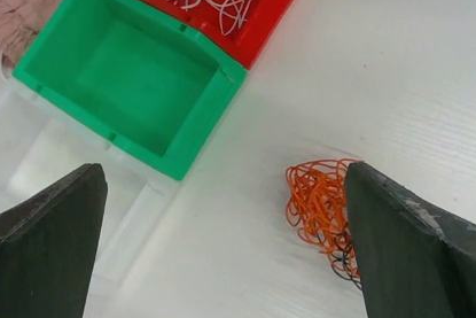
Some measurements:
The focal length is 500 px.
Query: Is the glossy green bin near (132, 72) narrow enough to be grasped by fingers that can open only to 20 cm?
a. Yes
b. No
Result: a
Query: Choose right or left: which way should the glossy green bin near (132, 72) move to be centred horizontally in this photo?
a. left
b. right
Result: b
